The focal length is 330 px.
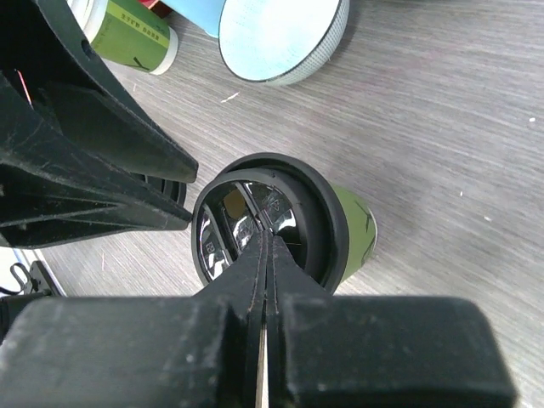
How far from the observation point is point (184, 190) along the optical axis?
372 millimetres

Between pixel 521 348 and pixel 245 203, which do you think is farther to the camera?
pixel 521 348

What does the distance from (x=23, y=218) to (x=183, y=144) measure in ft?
0.856

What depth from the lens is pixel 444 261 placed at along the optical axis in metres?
0.218

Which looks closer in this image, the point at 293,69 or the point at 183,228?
the point at 183,228

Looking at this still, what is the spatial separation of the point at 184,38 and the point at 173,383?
439mm

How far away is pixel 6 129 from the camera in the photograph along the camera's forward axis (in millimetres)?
95

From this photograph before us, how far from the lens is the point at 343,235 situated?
0.149 meters

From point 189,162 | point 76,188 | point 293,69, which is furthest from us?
point 293,69

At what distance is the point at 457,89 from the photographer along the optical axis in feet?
0.732

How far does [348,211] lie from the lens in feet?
0.569

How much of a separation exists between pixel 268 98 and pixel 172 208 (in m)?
0.190

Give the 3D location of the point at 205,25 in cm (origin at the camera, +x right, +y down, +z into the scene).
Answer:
(-7.1, -18.5, 34.4)

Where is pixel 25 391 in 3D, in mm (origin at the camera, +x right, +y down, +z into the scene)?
(-22, 16, 29)

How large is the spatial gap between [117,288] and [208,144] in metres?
0.232

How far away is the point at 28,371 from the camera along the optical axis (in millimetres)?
30

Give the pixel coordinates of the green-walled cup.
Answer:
(355,229)

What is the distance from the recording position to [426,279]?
0.224m
